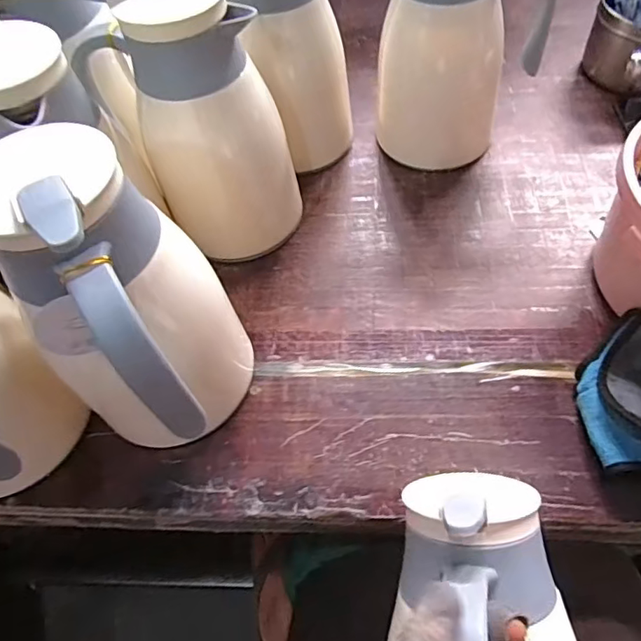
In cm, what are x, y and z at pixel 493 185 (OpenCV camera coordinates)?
(19.8, -15.4, 60.2)

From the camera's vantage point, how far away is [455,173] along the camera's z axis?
2.024 ft

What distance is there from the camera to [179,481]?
453 mm

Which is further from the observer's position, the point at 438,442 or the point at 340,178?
the point at 340,178

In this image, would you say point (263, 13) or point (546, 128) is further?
point (546, 128)

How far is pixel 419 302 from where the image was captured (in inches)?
20.49

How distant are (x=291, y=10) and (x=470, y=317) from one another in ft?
1.114

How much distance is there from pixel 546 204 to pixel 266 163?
0.307 metres

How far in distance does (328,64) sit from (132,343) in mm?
399

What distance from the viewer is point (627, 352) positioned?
0.426m

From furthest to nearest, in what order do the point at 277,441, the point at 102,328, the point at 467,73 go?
the point at 467,73, the point at 277,441, the point at 102,328

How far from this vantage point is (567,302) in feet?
1.664

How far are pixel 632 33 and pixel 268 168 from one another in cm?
47.6

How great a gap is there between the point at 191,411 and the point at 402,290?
0.254m

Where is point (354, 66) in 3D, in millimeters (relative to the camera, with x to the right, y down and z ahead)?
(51, -371, 761)

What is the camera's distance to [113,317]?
282mm

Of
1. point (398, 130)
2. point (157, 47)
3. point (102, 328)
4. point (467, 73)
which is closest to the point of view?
point (102, 328)

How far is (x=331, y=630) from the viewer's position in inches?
21.07

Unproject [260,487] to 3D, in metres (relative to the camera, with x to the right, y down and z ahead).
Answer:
(-0.047, 0.131, 0.442)

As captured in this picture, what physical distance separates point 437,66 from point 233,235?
0.899ft

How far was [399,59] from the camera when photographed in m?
0.545

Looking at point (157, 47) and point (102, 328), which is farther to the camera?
point (157, 47)

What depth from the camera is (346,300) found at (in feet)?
1.741
